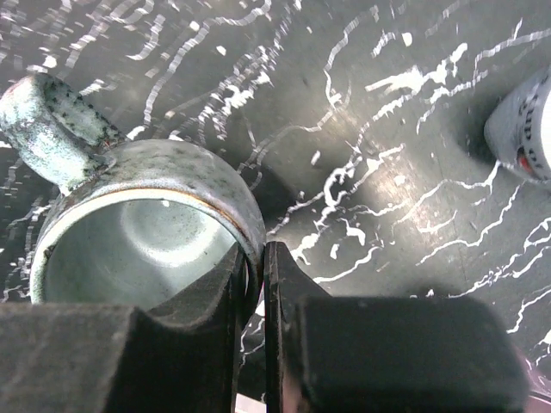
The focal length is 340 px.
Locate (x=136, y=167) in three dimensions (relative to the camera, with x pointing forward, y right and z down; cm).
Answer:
(12.2, -5.1, -1.5)

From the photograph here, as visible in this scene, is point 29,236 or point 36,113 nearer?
point 36,113

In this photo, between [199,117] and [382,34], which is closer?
[382,34]

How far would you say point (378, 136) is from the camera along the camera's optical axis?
22.9cm

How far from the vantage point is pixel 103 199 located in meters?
0.112

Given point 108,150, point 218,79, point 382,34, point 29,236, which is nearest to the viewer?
point 108,150

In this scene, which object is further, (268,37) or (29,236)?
(29,236)

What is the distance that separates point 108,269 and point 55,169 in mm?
63

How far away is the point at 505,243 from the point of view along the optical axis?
0.223m

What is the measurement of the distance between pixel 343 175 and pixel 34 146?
0.180 meters

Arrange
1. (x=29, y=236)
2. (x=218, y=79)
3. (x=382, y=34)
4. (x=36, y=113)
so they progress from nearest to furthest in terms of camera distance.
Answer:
(x=36, y=113)
(x=382, y=34)
(x=218, y=79)
(x=29, y=236)

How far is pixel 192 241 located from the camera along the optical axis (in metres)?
0.179

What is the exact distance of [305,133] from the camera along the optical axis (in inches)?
9.38

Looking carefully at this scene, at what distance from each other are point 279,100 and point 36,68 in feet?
0.673

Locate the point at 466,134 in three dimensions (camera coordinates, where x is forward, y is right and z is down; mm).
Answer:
(217, 123, -49)

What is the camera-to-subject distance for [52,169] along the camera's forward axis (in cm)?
11.5

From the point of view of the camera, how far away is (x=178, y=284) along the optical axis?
0.579ft

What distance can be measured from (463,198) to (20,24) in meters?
0.363

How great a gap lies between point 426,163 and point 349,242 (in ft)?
0.245

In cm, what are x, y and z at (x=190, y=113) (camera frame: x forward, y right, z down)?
(25.3, -6.4, -7.2)

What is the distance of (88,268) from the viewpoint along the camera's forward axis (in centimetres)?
15.0

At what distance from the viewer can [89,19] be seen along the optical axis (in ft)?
0.845

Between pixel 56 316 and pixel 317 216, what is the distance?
217mm
